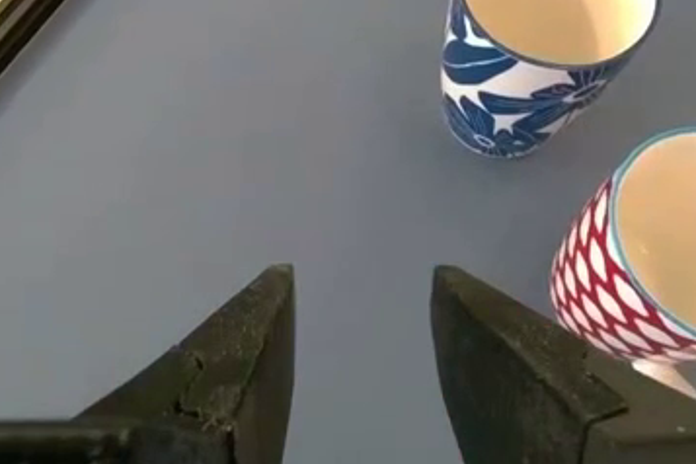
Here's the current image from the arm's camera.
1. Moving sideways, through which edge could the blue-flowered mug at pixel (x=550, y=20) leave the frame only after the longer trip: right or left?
left
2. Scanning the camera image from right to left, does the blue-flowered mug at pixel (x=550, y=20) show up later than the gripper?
no
